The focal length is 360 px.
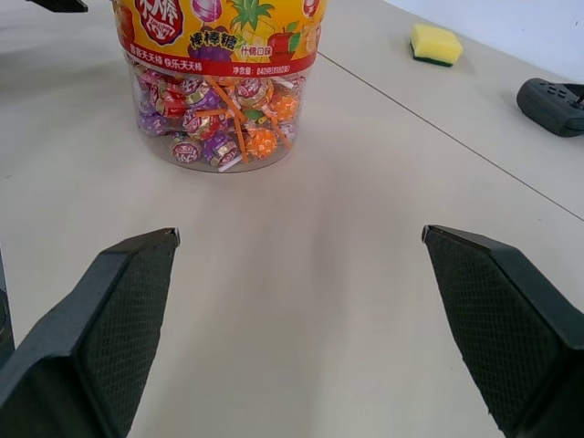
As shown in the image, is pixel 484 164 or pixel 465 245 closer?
pixel 465 245

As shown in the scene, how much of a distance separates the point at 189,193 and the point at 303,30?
4.86 inches

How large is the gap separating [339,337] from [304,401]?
0.117 feet

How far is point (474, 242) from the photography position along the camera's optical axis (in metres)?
0.08

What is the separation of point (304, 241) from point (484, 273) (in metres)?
0.15

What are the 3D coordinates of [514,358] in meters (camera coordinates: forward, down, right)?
(0.065, 0.026, 0.041)

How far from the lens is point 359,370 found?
0.542ft

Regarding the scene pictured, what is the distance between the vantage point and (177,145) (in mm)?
242

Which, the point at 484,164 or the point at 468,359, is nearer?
the point at 468,359

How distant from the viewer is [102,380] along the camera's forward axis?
60mm

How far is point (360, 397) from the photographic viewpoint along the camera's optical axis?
157 mm

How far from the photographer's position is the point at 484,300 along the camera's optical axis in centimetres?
7.3

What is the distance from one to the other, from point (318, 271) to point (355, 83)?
271 mm

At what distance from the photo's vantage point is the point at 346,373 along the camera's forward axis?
0.16 metres

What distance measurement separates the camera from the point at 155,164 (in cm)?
25.8

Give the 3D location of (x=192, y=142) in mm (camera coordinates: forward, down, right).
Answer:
(240, -50, -63)

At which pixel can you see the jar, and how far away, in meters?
[220, 82], 0.214 meters

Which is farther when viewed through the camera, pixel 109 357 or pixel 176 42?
pixel 176 42
